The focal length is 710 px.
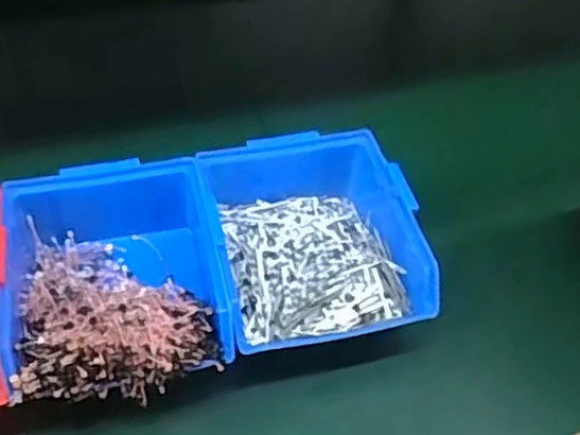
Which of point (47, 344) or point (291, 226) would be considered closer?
point (47, 344)

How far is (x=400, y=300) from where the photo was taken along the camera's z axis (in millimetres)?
440

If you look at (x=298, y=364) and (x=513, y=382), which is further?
(x=513, y=382)

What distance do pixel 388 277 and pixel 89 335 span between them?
7.31 inches

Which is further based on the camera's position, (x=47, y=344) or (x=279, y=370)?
(x=279, y=370)

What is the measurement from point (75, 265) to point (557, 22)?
841 millimetres

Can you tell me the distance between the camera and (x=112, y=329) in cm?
38.4

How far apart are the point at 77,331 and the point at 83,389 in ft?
0.120

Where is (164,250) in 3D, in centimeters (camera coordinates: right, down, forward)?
(-8.4, 2.3, 47.4)

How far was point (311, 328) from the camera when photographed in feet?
1.394

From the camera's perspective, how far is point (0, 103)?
50.12 inches

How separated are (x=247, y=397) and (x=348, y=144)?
17.8cm

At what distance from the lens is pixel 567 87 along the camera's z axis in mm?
794

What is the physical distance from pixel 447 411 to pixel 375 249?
11.7 centimetres

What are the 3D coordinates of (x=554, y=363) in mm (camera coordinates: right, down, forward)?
(175, 97, 477)

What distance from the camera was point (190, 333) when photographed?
1.278 ft

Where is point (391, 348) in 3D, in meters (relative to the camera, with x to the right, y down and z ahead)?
(0.064, 0.083, 0.451)

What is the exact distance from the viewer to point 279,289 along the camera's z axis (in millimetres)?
437

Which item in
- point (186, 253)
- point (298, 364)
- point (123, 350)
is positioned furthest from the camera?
point (186, 253)

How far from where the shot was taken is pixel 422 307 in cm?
42.3

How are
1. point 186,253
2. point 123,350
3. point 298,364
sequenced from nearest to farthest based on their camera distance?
point 123,350 → point 298,364 → point 186,253

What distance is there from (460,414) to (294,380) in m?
0.118

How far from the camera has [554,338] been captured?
48.3cm
